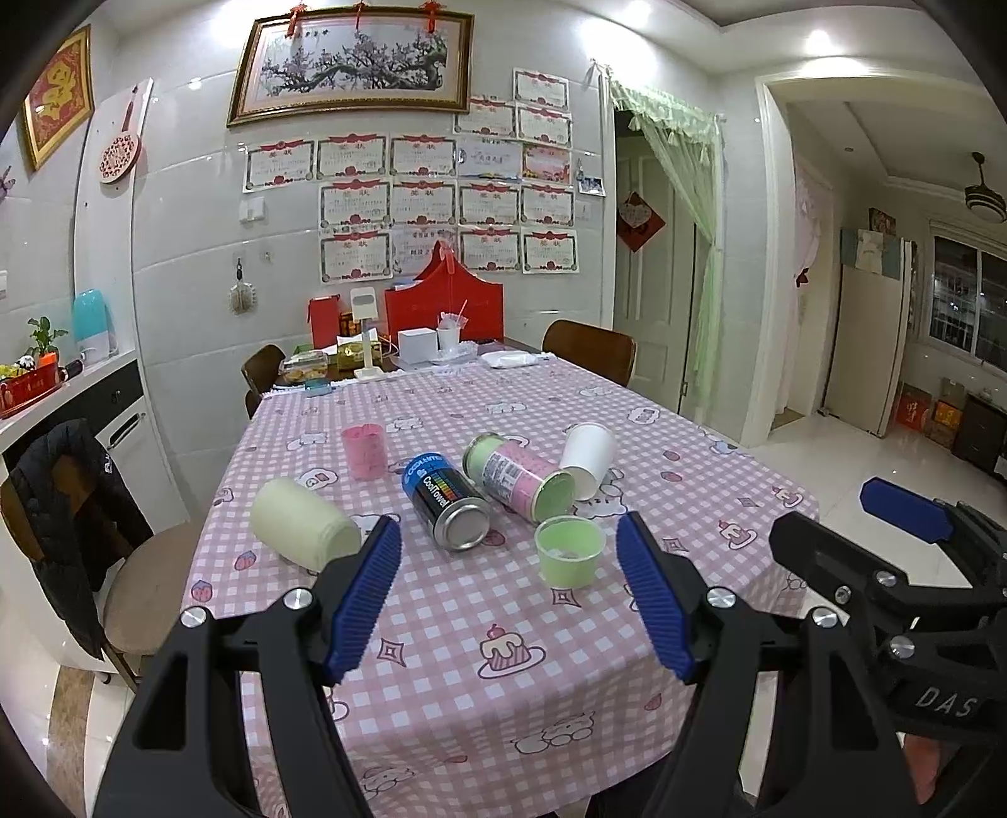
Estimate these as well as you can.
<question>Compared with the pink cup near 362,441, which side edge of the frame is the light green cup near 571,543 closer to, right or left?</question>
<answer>right</answer>
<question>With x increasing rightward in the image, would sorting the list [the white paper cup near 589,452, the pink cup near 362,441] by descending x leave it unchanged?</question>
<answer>yes</answer>
